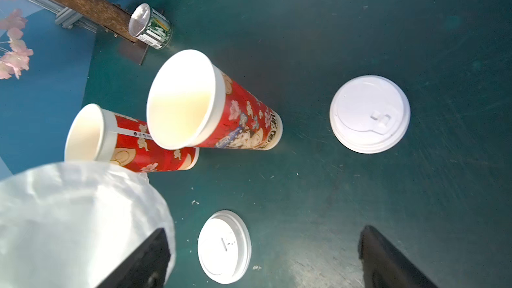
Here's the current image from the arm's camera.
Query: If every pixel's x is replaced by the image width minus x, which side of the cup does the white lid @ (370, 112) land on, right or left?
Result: Left.
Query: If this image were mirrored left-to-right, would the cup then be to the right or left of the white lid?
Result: Right.
